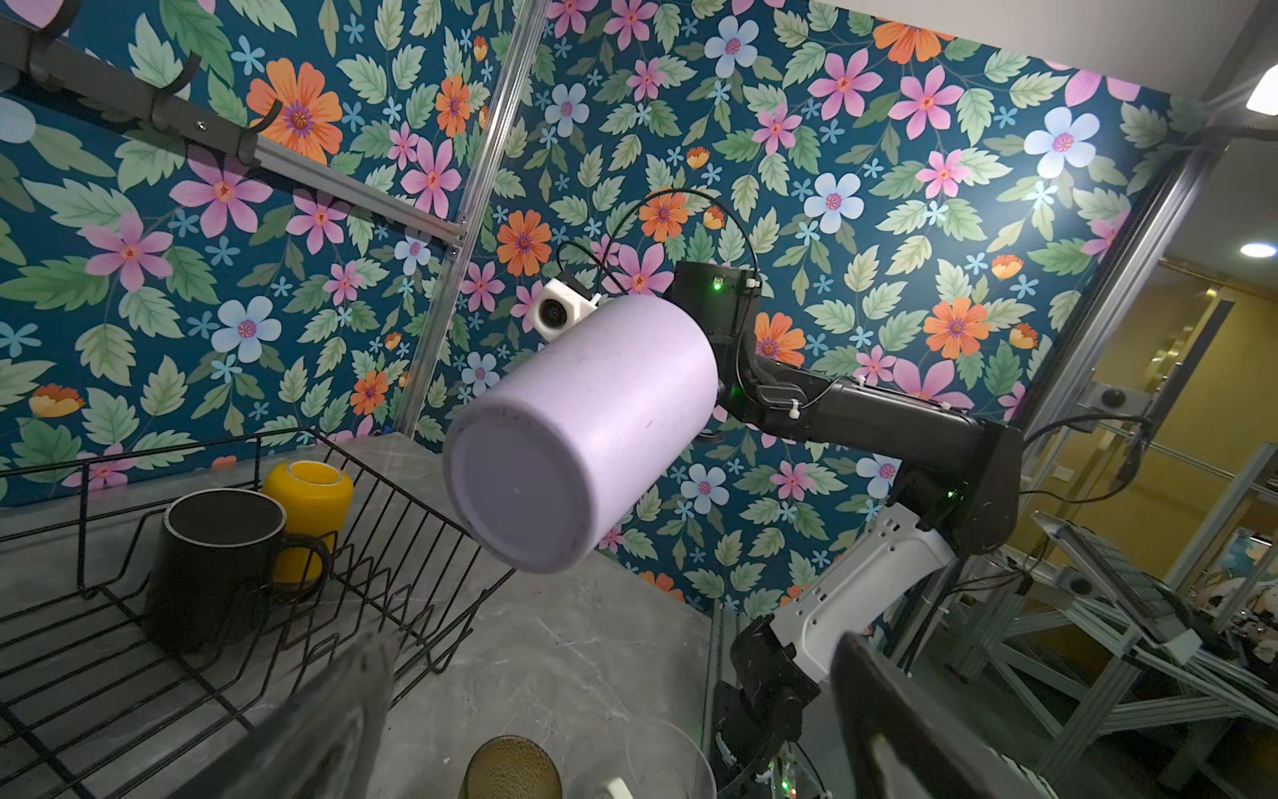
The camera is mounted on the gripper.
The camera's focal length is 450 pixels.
To approach the black mug at (223,539) from the side facing the lilac tumbler, do I come in from the left or right, in the camera view?
[1] left [2] right
Answer: 2
If a sheet slid horizontally across the camera's lens and covered the lilac tumbler before the black mug at (223,539), which side did it come in from, right or left?
[1] right [2] left
Answer: 1
If someone blew on the yellow mug at (308,487) from the side facing away from the middle of the photo, which way would it drift in the image, left or right?
[1] left [2] right
Answer: 2
Which side edge, right or left, would the yellow mug at (308,487) leave the frame through if it took the longest horizontal path out?
[1] right [2] left
Answer: 1
Would a gripper starting at the left edge of the image have more or less risk of hitting the dish rack at (117,714) than one at the right edge?
[1] less [2] more
Answer: 2
